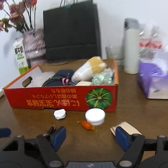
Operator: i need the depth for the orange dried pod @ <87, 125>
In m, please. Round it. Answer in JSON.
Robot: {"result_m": 0.23}
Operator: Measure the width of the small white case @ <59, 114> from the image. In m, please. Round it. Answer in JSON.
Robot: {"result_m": 0.03}
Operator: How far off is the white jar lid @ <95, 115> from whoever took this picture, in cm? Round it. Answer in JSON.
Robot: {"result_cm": 24}
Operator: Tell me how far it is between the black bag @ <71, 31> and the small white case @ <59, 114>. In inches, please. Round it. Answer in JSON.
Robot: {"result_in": 15}
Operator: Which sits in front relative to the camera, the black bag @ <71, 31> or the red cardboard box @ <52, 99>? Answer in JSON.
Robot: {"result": "red cardboard box"}
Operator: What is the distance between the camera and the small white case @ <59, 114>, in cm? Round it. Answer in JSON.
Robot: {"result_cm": 26}
